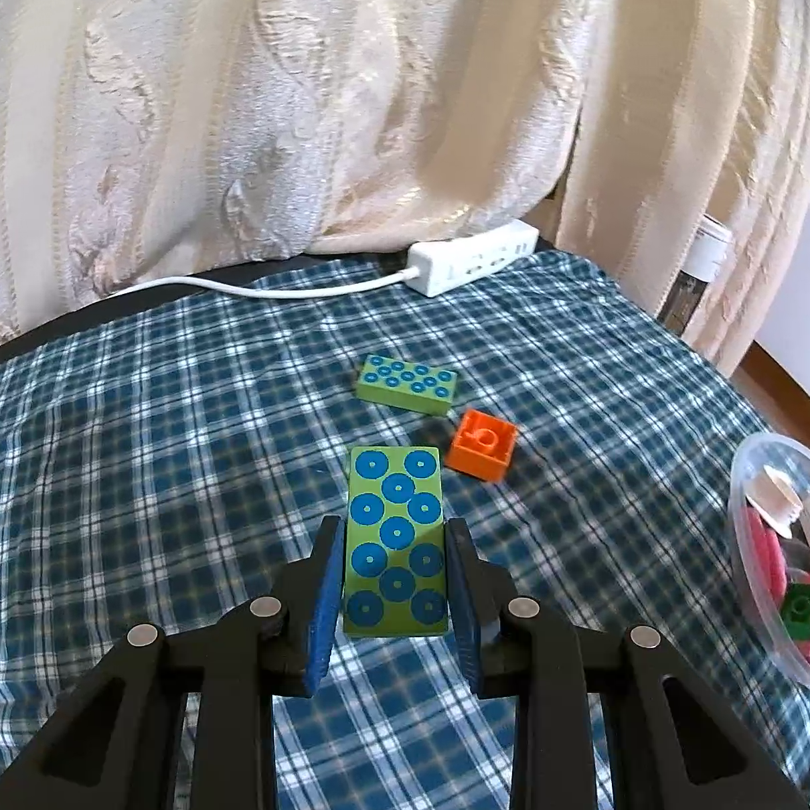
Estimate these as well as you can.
Moving the white power strip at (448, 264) and the orange brick at (481, 448) only sideways so that one eclipses the other as seen from the camera, which gets eclipsed, the orange brick at (481, 448) or the white power strip? Answer: The white power strip
Which has less clearance from the photo's bottom edge, the orange brick at (481, 448) or the white power strip? Answer: The orange brick
If a radar at the camera scanned the scene, which of the white power strip or the orange brick at (481, 448) would give the shorter echo delay? Answer: The orange brick
To crop the white power strip out of the photo while keeping the long green block at (425, 388), which edge should you trim from: bottom or top? Answer: Top
